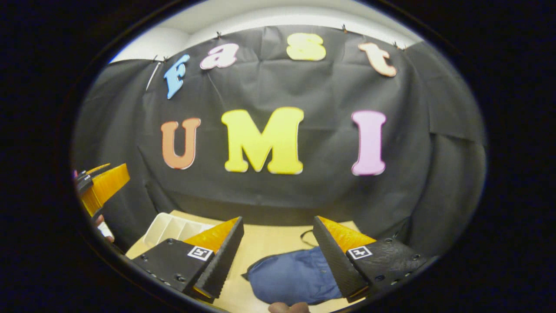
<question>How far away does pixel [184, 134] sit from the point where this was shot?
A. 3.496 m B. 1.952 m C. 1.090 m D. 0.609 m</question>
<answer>D.</answer>
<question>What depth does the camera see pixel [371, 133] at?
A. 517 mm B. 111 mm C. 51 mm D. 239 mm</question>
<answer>A.</answer>
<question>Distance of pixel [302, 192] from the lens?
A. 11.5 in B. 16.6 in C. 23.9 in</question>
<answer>C.</answer>
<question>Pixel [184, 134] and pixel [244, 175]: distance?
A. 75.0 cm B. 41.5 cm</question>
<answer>B.</answer>
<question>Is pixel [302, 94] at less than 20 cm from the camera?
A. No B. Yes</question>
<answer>A.</answer>
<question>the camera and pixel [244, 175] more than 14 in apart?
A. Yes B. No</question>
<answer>A.</answer>
